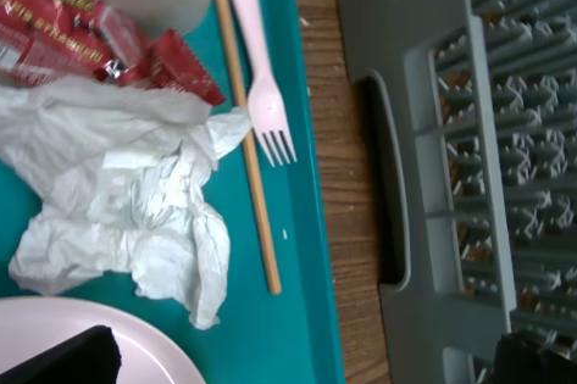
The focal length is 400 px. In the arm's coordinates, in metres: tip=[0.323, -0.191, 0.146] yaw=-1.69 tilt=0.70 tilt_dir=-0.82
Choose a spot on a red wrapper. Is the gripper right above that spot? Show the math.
Red wrapper: at (42, 34)
Going straight down, the gripper lands at: (183, 282)
Gap right in the picture ≈ -0.071 m
Gap up in the picture ≈ 0.120 m
Picture right, in the arm's axes = (cos(yaw), sin(yaw)) = (cos(-1.69), sin(-1.69)) = (-0.119, -0.993)
Picture up, in the arm's axes = (-sin(yaw), cos(yaw)) = (0.993, -0.119)
Move = gap right × picture right + gap up × picture up = -0.071 × (-0.119, -0.993) + 0.120 × (0.993, -0.119) = (0.128, 0.056) m
Goal = tip + move = (0.323, -0.191) + (0.128, 0.056) = (0.451, -0.135) m
Distance to move = √(0.128² + 0.056²) = 0.140 m
Lined up (within 0.02 m)? 0.140 ≥ 0.02, so no
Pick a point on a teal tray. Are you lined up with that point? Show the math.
Teal tray: at (266, 355)
Going straight down, the gripper lands at: (183, 282)
Gap right in the picture ≈ 0.055 m
Gap up in the picture ≈ -0.051 m
Picture right, in the arm's axes = (cos(yaw), sin(yaw)) = (cos(-1.69), sin(-1.69)) = (-0.119, -0.993)
Picture up, in the arm's axes = (-sin(yaw), cos(yaw)) = (0.993, -0.119)
Move = gap right × picture right + gap up × picture up = 0.055 × (-0.119, -0.993) + (-0.051) × (0.993, -0.119) = (-0.057, -0.049) m
Goal = tip + move = (0.323, -0.191) + (-0.057, -0.049) = (0.266, -0.240) m
Distance to move = √((-0.057)² + (-0.049)²) = 0.075 m
Lined up (within 0.02 m)? 0.075 ≥ 0.02, so no
